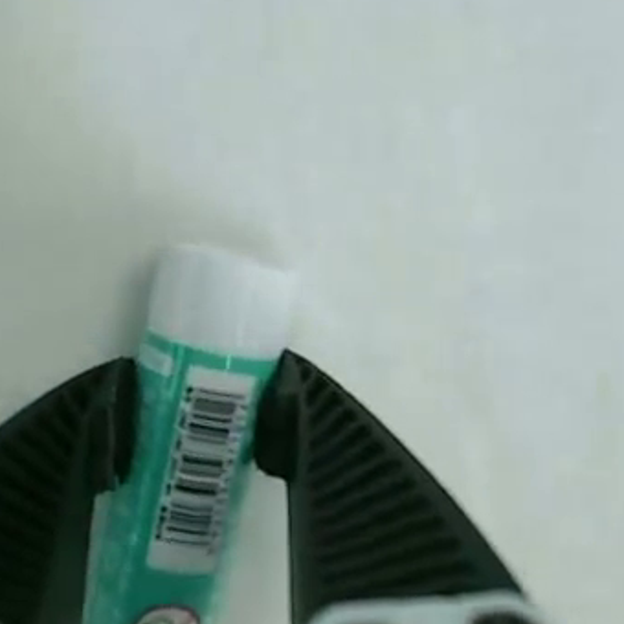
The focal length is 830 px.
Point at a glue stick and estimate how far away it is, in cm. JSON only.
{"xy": [219, 320], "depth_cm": 12.9}
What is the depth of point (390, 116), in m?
0.14
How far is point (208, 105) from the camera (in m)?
0.14
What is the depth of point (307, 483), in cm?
10.6
